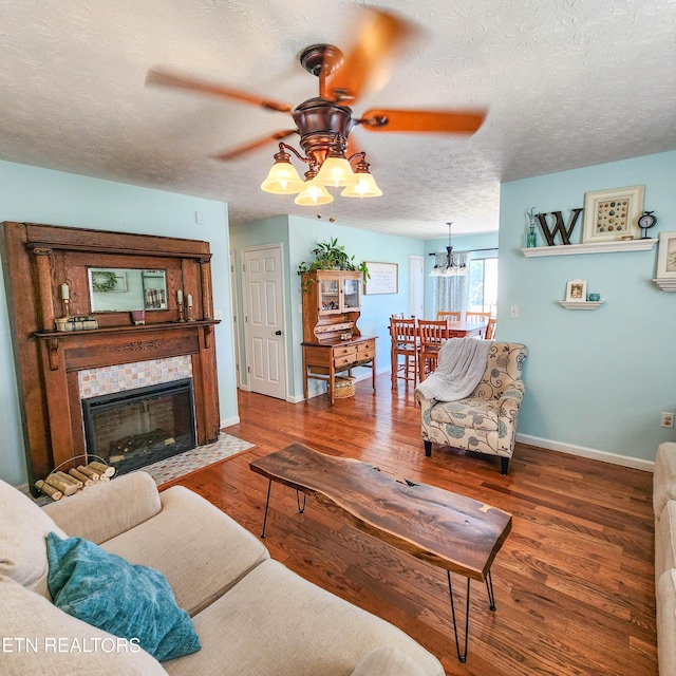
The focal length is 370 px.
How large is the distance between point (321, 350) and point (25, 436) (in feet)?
9.62

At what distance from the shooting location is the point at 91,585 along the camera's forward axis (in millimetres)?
963

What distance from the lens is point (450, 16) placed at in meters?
1.26

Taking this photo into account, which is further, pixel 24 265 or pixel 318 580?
pixel 24 265

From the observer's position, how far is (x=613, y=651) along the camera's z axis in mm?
1484

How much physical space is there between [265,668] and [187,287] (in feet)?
9.81

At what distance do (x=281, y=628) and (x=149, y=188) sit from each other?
3.37 metres

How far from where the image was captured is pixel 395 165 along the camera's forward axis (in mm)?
2713

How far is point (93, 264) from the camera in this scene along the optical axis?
2.83 metres

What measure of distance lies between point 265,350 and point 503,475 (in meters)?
3.34

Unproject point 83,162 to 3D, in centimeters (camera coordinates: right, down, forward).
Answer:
(-176, -122, 255)

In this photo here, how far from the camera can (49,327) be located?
259 centimetres

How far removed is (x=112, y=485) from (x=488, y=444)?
2.51 metres

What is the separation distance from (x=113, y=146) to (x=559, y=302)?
352 cm

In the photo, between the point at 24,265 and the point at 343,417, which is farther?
the point at 343,417

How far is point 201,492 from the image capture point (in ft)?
8.92

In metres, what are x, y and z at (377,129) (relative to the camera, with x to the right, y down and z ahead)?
(0.20, -1.07, 1.89)

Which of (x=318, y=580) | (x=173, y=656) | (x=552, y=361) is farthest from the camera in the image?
(x=552, y=361)

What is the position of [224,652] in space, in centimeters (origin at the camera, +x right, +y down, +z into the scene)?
(-33, 90, 106)

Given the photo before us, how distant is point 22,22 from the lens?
1.24 metres

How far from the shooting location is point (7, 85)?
160cm

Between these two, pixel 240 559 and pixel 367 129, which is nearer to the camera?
pixel 240 559

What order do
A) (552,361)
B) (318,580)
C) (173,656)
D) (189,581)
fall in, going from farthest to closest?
(552,361), (318,580), (189,581), (173,656)
